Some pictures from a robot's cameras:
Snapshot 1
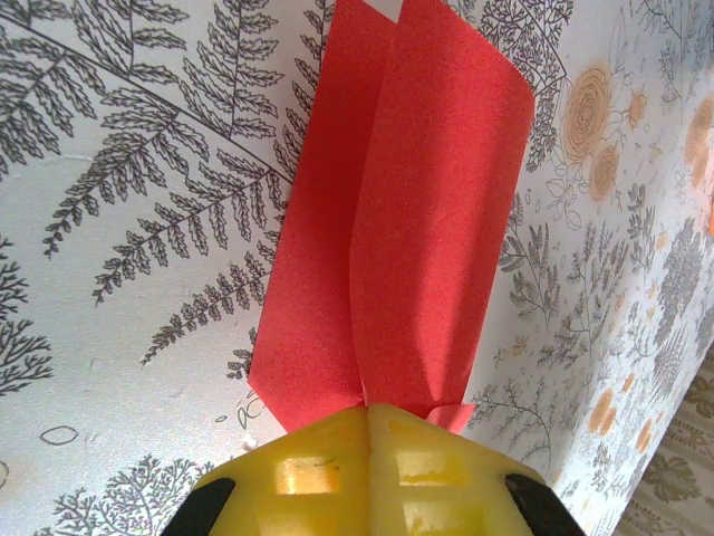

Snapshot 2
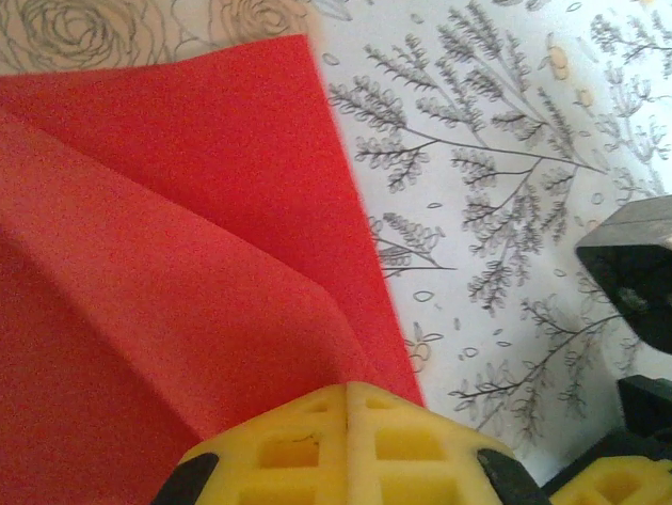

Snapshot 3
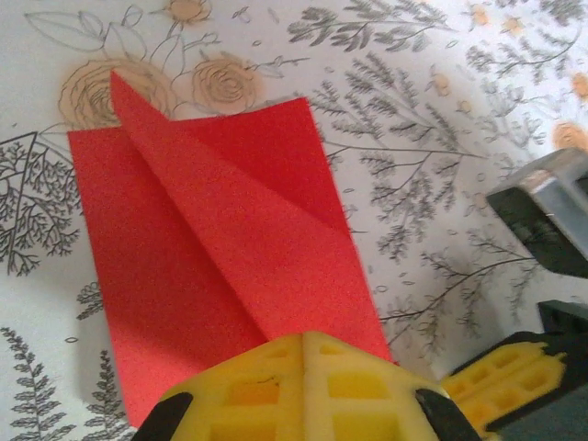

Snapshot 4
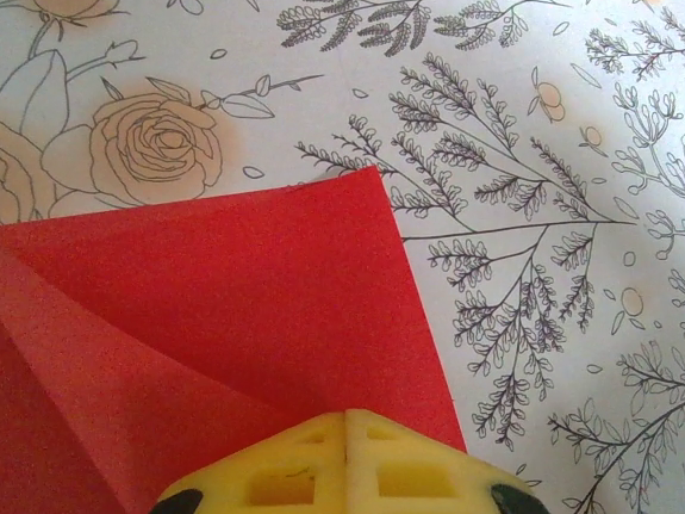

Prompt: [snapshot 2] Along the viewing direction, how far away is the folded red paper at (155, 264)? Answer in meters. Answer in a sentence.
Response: Judging by eye, the folded red paper at (155, 264) is 0.084 metres from the camera.

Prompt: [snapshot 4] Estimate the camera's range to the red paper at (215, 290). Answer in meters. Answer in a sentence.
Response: The camera is separated from the red paper at (215, 290) by 0.092 metres.

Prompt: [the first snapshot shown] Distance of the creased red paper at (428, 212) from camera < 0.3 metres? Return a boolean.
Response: True

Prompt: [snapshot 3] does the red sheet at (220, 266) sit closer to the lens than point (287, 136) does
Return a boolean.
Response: True

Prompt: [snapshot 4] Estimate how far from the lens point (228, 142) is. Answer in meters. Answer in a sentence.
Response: From where the picture was taken, point (228, 142) is about 0.104 metres away.

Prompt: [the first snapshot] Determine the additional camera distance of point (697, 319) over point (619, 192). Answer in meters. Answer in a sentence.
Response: Along the optical axis, point (697, 319) is offset behind point (619, 192) by 0.266 metres.

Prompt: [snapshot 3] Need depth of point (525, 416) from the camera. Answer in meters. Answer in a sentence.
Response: Point (525, 416) has a depth from the camera of 0.104 metres.

